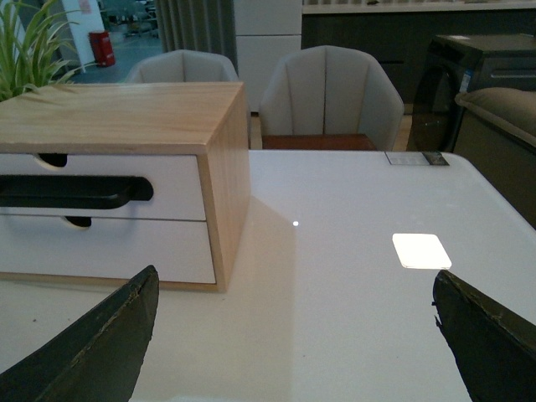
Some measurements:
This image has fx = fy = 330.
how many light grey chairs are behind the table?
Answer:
there are two light grey chairs.
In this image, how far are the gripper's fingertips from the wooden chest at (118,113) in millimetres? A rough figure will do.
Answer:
405
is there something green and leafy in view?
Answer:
yes, there's a green leafy plant at the upper left.
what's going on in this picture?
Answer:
a wooden box with white drawer fronts sits on a white table, with grey chairs behind it and dark gripper fingers at the lower edges.
